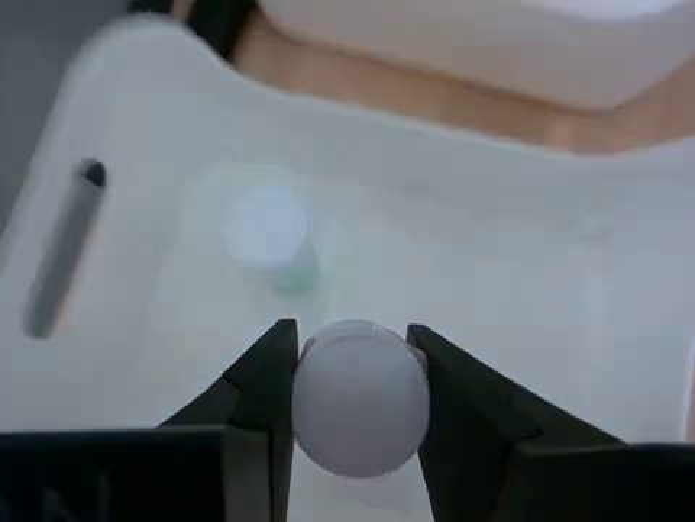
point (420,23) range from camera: 18.8 cm.
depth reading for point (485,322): 19.2 cm.
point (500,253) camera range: 19.7 cm.
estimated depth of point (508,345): 19.0 cm.
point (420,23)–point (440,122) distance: 4.2 cm.
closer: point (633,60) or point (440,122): Point (633,60).
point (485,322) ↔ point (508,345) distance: 1.3 cm.
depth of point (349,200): 20.2 cm.
